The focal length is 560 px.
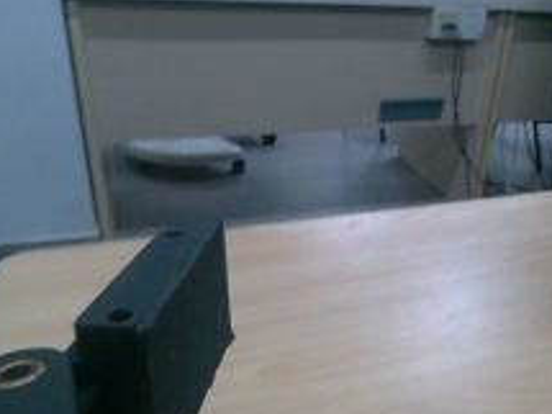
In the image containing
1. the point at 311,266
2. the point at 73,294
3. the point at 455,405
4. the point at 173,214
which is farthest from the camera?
the point at 173,214

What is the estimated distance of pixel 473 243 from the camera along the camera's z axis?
0.47 meters

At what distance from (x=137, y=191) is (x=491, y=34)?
3.969 ft

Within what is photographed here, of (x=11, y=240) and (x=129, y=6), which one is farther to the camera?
(x=11, y=240)

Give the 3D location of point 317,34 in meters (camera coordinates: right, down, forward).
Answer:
(0.109, -0.442, 1.444)

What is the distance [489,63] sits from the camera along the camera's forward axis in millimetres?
1583

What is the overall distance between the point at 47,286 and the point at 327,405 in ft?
0.72

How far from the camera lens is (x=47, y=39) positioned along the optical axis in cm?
129.9

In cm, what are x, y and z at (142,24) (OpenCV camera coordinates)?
(-30.3, -42.2, 135.3)

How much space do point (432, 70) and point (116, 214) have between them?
1.03 meters

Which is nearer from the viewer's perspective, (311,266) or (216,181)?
(311,266)

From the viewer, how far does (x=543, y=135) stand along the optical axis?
87.10 inches

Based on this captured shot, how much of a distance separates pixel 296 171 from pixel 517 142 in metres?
0.96

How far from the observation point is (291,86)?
58.86 inches

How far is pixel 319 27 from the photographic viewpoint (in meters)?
1.44

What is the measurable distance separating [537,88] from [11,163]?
1474 millimetres

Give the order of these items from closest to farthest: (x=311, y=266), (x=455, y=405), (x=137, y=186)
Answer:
(x=455, y=405) → (x=311, y=266) → (x=137, y=186)

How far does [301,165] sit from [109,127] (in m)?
0.85

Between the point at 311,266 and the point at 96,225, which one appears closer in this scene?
the point at 311,266

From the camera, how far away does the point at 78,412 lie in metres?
0.07

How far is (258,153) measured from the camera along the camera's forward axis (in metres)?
2.24

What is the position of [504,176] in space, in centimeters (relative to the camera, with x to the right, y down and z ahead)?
(85.9, -11.7, 200.9)

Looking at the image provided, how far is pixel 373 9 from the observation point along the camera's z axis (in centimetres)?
144.4
